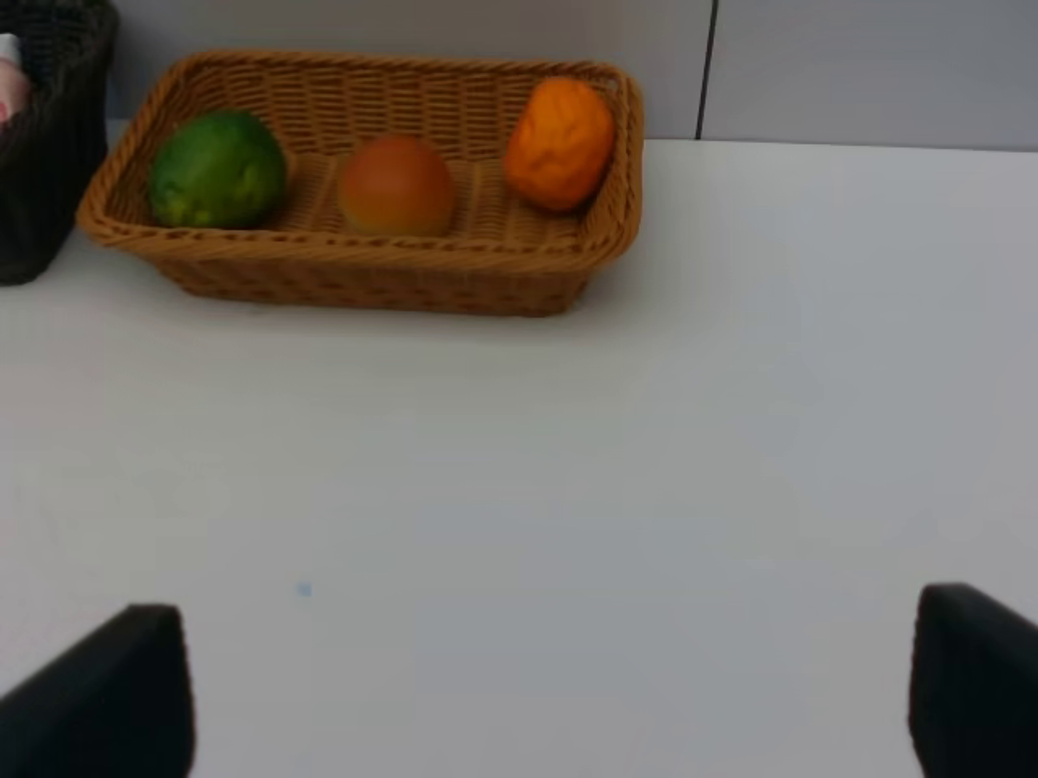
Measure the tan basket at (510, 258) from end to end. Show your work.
Physical size: about 30.0 cm
Edge pixels: (98, 172), (639, 192)
Size in the image = sqrt((639 - 98)^2 + (192 - 172)^2) = 541 px
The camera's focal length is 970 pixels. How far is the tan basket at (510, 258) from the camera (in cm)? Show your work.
Distance from the camera = focal length * physical size / size in the image = 970 * 30.0 / 541 = 53.8 cm
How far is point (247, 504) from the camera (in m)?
0.47
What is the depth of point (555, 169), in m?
0.56
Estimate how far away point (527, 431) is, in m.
0.50
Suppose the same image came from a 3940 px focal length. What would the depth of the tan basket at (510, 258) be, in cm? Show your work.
Distance from the camera = focal length * physical size / size in the image = 3940 * 30.0 / 541 = 218.5 cm
